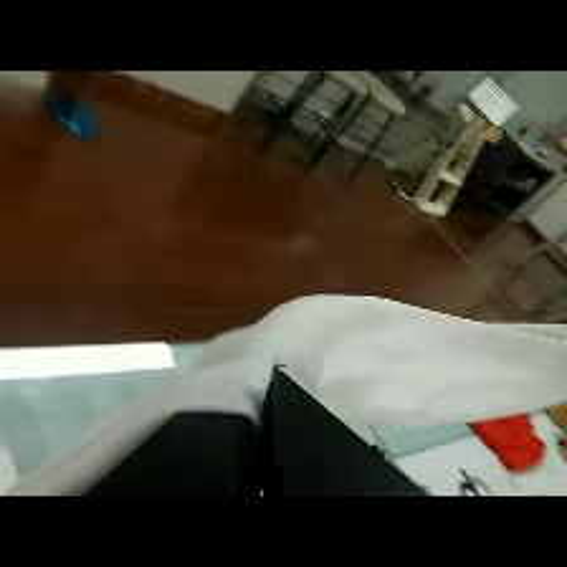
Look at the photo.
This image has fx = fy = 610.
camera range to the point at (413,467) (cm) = 108.2
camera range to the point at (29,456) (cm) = 67.9
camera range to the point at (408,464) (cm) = 107.9
